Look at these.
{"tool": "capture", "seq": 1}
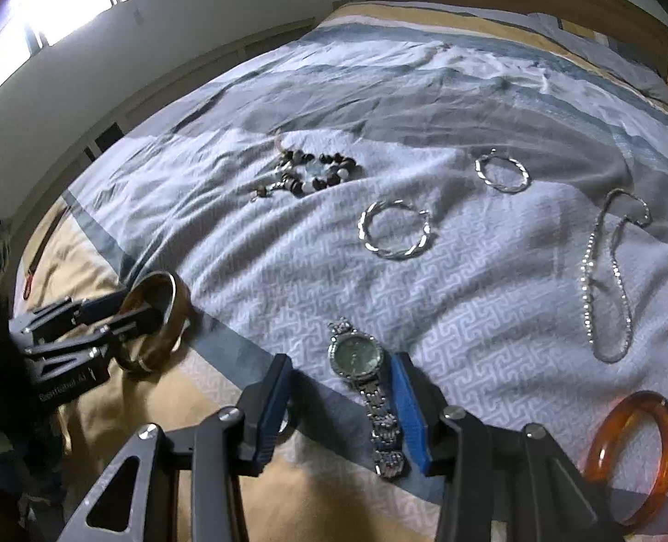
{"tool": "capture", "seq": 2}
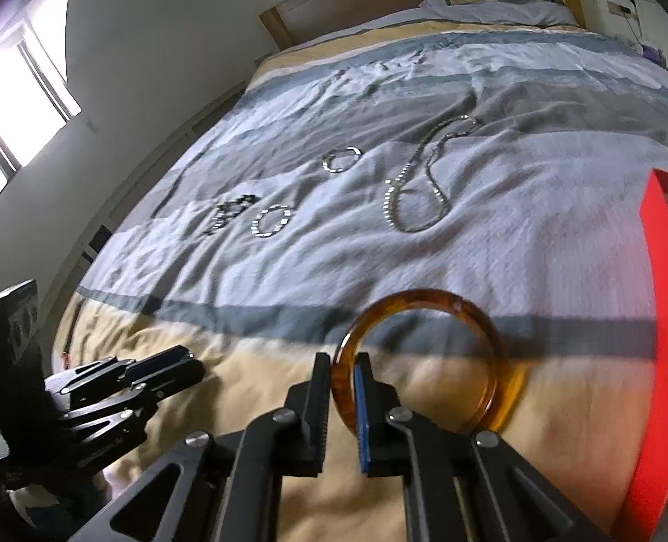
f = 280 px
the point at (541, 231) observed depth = 0.14 metres.
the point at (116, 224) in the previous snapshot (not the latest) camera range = 0.24 metres.
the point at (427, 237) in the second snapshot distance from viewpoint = 0.17 metres.
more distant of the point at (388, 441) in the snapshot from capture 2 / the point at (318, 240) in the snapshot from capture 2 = The point at (318, 240) in the snapshot from capture 2.
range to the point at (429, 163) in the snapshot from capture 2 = 0.22 metres.
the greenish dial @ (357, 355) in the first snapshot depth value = 0.11 metres.
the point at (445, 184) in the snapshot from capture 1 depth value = 0.16 metres.
